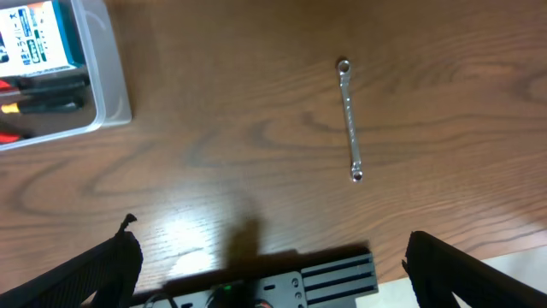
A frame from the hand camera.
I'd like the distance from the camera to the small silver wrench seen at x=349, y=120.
Estimated at 38.3 cm.
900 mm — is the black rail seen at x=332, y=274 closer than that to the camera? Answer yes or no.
Yes
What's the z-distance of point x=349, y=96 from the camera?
38.4 cm or so.
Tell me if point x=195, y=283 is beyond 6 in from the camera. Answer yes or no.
Yes
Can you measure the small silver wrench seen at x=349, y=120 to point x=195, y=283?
My estimate is 31.5 cm.
